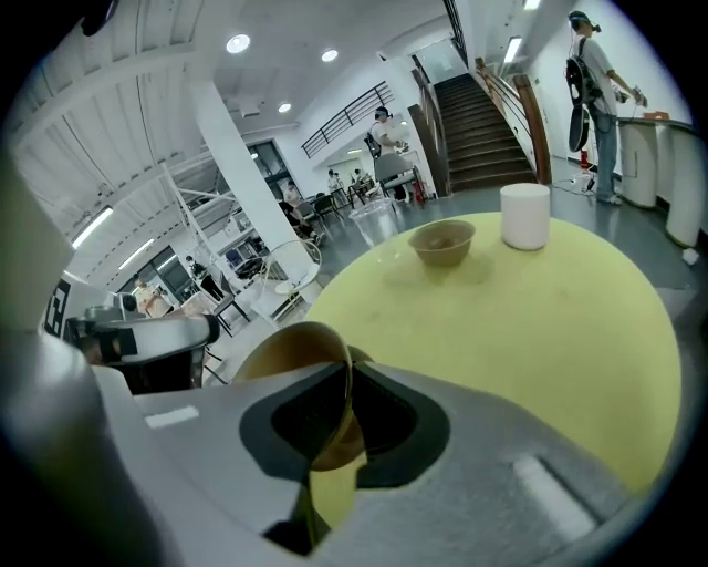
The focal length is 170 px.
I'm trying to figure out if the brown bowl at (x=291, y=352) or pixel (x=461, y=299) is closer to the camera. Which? brown bowl at (x=291, y=352)
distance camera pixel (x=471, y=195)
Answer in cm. 169.1
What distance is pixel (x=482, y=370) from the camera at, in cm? 12.6
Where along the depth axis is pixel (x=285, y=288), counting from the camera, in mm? 1252
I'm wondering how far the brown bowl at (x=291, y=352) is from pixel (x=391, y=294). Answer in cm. 19.1
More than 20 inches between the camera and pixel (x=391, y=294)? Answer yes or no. No
